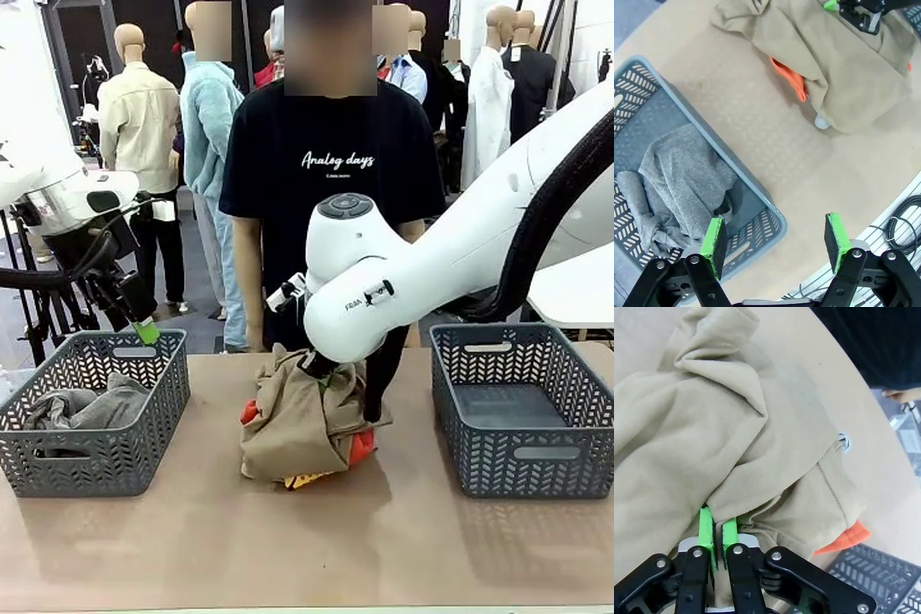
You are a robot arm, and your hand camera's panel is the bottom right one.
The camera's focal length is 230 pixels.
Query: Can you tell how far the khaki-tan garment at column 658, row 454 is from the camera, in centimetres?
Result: 12.2 cm
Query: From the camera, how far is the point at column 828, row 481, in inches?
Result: 5.7 in
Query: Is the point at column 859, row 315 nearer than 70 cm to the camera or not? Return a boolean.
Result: True
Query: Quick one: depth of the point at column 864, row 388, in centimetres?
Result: 28.5 cm
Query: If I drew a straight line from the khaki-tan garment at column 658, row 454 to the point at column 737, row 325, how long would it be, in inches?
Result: 3.7 in
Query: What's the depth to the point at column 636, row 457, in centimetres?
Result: 12.2 cm
